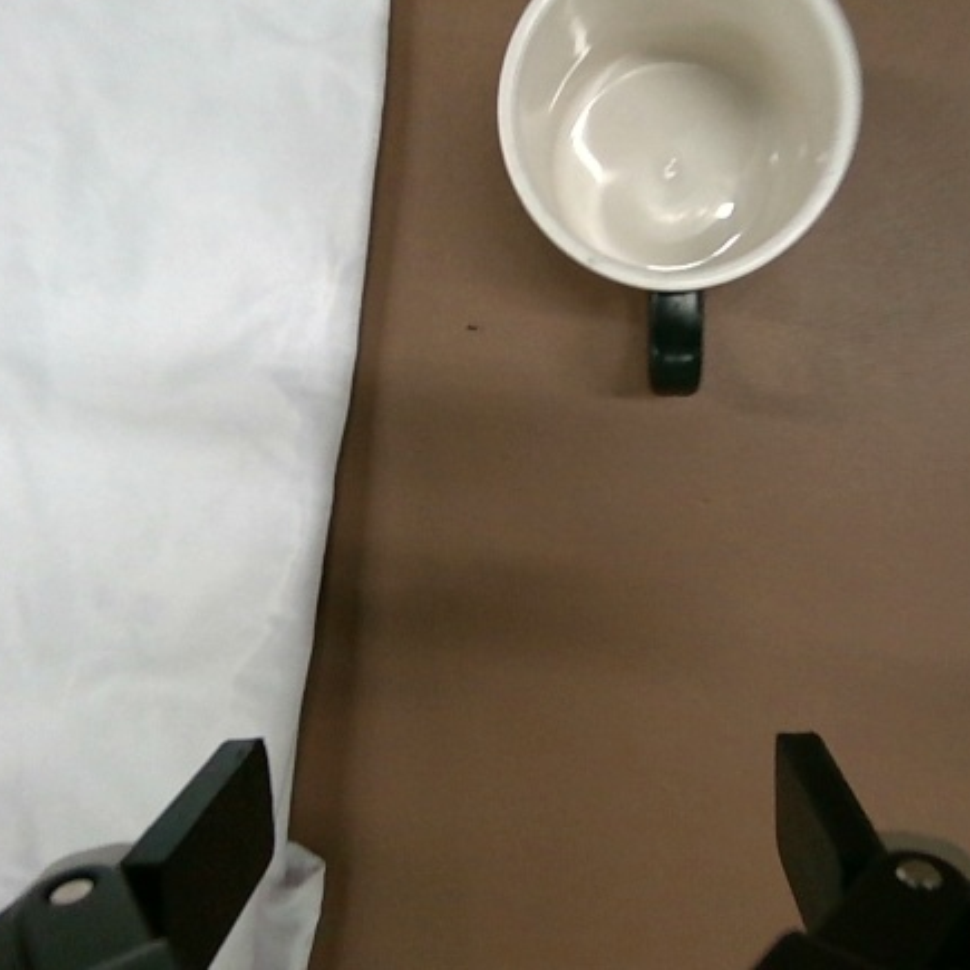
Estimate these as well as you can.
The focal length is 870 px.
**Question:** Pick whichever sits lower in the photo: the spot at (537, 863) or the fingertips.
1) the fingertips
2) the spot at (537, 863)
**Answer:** 2

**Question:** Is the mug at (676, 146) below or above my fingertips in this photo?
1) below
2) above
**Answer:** 2

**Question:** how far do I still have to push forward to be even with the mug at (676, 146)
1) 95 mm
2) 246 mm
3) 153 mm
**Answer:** 3

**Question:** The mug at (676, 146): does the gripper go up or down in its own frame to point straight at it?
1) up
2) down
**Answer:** 1

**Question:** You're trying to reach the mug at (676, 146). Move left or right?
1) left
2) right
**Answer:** 2

